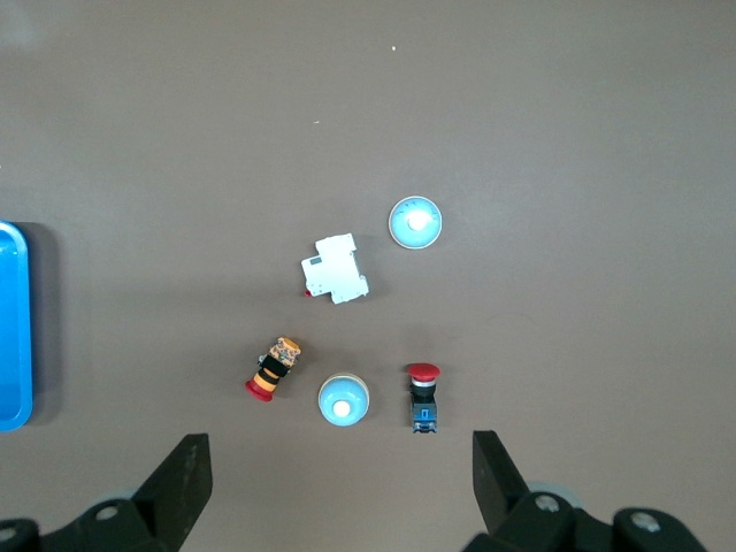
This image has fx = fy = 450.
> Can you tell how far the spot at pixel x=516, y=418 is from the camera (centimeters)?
Around 56.6cm
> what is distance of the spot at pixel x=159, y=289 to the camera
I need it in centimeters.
Around 56.3cm
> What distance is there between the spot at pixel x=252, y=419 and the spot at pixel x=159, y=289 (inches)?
Around 8.1in
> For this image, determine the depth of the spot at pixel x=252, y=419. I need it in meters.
Around 0.575m
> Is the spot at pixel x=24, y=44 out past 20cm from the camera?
Yes
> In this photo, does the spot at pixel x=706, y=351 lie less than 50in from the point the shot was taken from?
Yes
